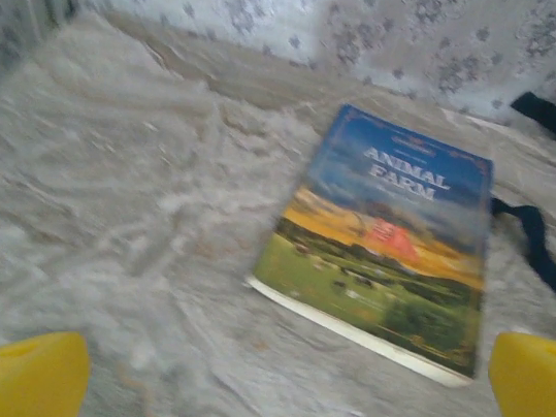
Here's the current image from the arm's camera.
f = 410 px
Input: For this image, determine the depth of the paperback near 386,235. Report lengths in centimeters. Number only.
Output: 29.7
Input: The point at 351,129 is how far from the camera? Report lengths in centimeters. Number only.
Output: 36.8
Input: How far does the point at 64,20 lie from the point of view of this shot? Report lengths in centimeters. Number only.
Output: 40.7
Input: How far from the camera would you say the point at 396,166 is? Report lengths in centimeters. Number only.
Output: 34.9
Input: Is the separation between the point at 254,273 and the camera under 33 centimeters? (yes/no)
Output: Yes
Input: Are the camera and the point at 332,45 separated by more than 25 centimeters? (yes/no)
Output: Yes
